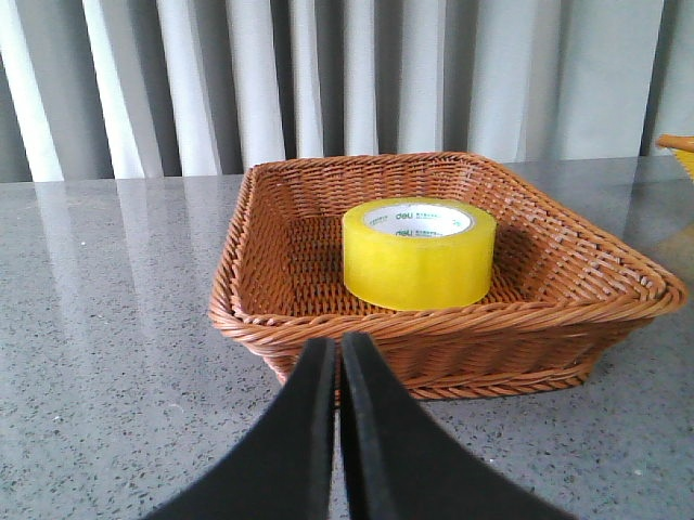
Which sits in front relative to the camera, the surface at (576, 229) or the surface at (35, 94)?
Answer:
surface at (576, 229)
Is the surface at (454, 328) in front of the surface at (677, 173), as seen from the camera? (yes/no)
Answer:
yes
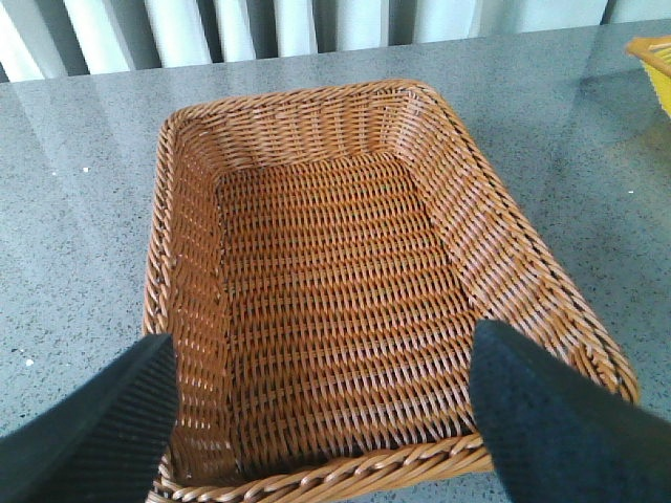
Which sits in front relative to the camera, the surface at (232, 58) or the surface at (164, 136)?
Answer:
surface at (164, 136)
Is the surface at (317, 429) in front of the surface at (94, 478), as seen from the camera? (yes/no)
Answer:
no
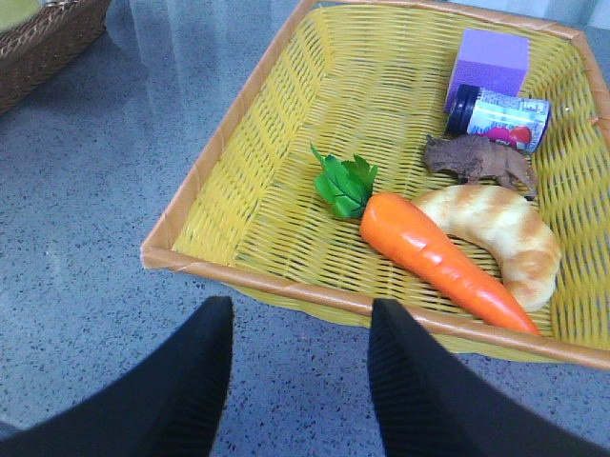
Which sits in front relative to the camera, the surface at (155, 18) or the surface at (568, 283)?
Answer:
surface at (568, 283)
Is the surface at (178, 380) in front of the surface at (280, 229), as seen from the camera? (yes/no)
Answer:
yes
